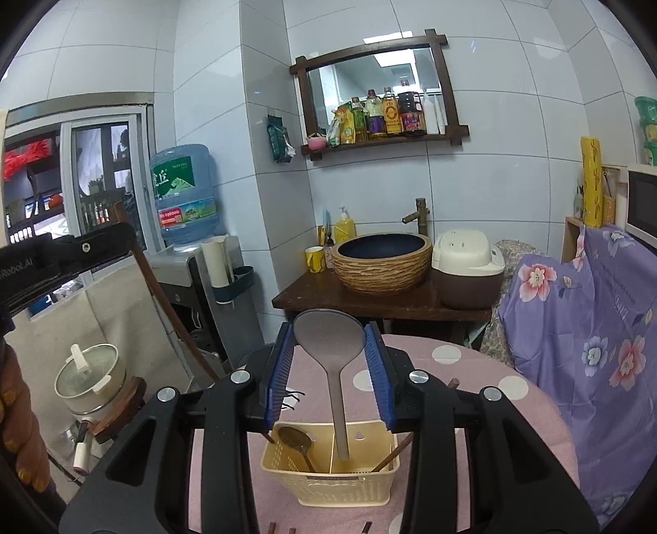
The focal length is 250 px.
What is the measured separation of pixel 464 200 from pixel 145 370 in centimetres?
159.6

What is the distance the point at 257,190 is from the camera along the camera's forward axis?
2.901 ft

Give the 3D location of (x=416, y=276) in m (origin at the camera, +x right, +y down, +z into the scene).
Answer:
(0.294, 0.037, 0.812)

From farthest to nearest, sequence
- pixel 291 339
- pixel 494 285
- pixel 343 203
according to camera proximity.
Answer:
pixel 343 203, pixel 494 285, pixel 291 339

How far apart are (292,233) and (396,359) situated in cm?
103.9

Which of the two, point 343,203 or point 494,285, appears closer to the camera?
point 494,285

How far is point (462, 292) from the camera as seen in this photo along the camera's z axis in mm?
632

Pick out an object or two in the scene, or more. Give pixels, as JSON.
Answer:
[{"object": "grey spatula", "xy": [335, 370]}]

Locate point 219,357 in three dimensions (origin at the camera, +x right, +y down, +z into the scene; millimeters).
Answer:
(-442, 371, 899)

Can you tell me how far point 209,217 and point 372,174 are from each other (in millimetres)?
724

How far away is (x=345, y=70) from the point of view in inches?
37.02

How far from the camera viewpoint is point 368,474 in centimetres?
17.7

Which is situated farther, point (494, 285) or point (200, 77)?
point (200, 77)

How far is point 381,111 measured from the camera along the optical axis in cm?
89.4

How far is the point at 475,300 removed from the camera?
63.0cm

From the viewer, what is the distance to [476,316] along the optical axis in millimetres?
651

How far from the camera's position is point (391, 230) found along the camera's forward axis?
1.14 metres

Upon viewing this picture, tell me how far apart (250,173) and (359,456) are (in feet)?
3.00
